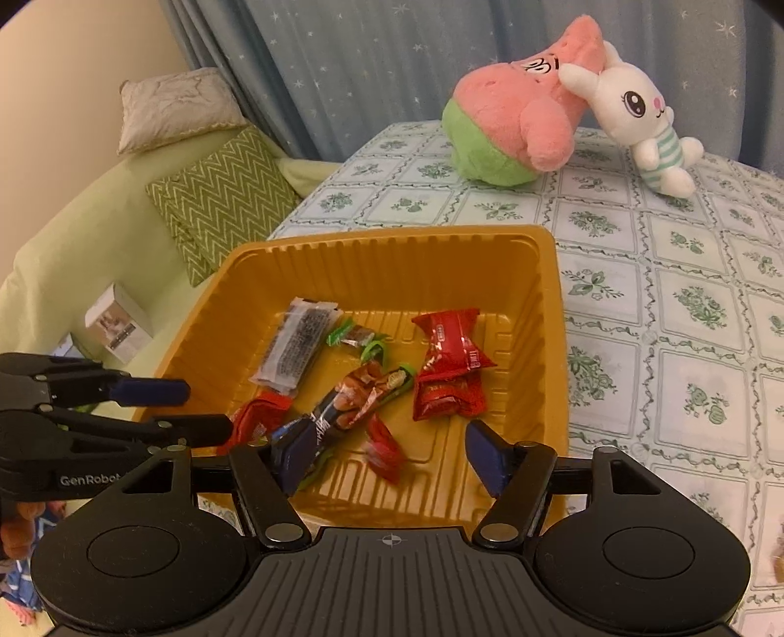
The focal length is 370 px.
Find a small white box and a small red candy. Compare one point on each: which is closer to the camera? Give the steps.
Small white box: pixel (118, 324), depth: about 84.2 cm
Small red candy: pixel (385, 449), depth: about 21.3 cm
Compare the depths: 21.3 < 84.2
Closer: small red candy
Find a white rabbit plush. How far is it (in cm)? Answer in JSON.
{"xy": [637, 113], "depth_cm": 25.2}
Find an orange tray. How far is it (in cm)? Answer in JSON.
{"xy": [392, 235], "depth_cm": 26.0}
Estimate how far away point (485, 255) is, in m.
0.247
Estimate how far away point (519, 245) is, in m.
0.232
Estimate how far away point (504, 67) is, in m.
0.301
